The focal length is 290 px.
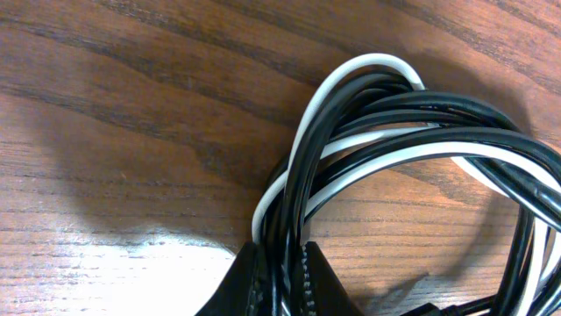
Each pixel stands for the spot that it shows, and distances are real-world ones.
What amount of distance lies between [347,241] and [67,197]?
0.091m

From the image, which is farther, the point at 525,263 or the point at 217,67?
the point at 525,263

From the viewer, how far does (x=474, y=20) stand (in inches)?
3.50

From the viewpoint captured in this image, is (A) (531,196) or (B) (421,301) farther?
(B) (421,301)

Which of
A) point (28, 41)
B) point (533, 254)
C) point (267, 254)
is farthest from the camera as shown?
point (533, 254)

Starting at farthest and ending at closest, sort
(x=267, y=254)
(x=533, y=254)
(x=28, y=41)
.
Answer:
(x=533, y=254), (x=267, y=254), (x=28, y=41)

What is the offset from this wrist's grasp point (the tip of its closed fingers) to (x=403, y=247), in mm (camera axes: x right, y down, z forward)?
(51, 3, 23)

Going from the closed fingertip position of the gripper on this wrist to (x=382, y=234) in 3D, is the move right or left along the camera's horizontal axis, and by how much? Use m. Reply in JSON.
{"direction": "right", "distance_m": 0.040}

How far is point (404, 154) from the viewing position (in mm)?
86

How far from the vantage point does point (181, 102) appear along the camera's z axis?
7.4 centimetres

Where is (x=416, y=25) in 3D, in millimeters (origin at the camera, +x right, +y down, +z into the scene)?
(40, -39, 84)

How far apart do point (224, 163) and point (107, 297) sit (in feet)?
0.189

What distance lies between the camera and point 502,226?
13.2 centimetres

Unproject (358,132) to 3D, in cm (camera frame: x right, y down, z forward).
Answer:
(2.3, -0.8, 8.6)

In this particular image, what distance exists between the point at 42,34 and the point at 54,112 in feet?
0.057

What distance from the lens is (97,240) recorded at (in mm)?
82

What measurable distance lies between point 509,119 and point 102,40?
12.6 centimetres

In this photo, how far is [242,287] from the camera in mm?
62

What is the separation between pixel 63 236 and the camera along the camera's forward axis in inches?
3.10

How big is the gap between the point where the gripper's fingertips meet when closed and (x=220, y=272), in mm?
21

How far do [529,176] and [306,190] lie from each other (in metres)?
0.082

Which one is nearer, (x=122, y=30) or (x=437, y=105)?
(x=122, y=30)

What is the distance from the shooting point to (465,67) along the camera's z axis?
0.094 metres

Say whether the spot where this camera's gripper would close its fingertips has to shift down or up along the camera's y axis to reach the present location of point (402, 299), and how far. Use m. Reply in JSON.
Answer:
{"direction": "down", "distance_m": 0.032}

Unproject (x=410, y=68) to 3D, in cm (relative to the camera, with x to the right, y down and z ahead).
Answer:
(3.9, -2.7, 8.6)

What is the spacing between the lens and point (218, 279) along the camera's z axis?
9.8cm
